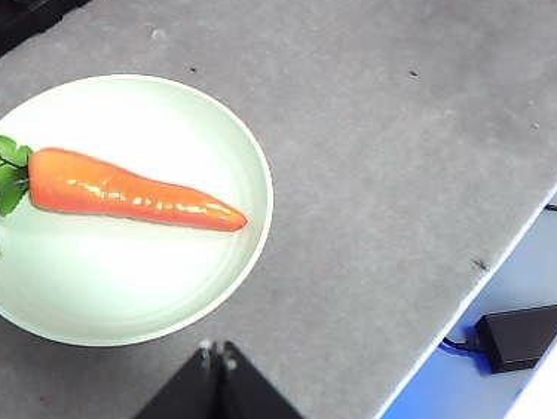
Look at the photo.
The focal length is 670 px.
[request] Give the depth of the spot at <333, 143> relative to the camera.
A) 19.2 inches B) 40.2 inches
[reply] A)
[request] Give the depth of the spot at <406, 141> relative to the camera.
A) 9.5 inches B) 19.4 inches C) 4.6 inches D) 2.3 inches
[reply] B)
[request] Give the depth of the spot at <138, 147> relative to the camera.
A) 39.7 inches B) 85.6 inches C) 8.5 inches D) 18.4 inches
[reply] D)
[request] Give the depth of the spot at <0, 385> relative to the camera.
A) 8.9 inches B) 14.8 inches
[reply] B)
[request] Give the depth of the spot at <364, 329> relative to the camera.
A) 3.6 inches B) 34.6 inches C) 7.7 inches D) 16.3 inches
[reply] D)
[request] Give the depth of the spot at <354, 395> relative to the camera.
A) 30.6 inches B) 15.4 inches C) 7.8 inches D) 3.9 inches
[reply] B)
[request] Quick sanity check: the spot at <507, 101> more than 11 inches out from the camera?
A) Yes B) No
[reply] A)
